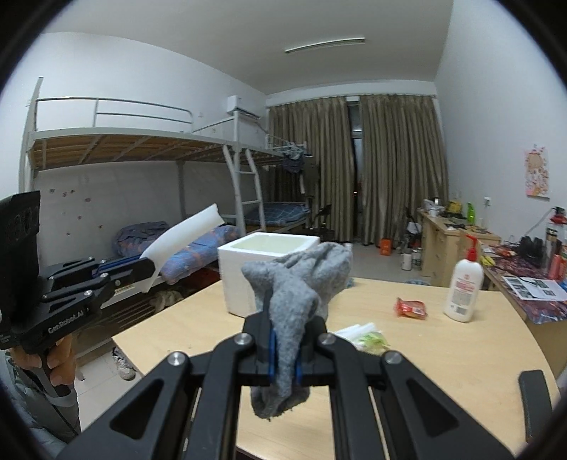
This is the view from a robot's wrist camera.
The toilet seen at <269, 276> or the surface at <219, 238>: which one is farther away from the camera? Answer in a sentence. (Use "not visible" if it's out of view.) not visible
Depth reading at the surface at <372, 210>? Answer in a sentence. It's about 3.45 metres away.
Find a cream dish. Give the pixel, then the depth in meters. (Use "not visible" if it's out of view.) not visible
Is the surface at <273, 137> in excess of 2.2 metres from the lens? Yes.
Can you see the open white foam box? Yes.
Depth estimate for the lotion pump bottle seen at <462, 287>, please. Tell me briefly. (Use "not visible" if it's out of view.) Approximately 0.35 metres.
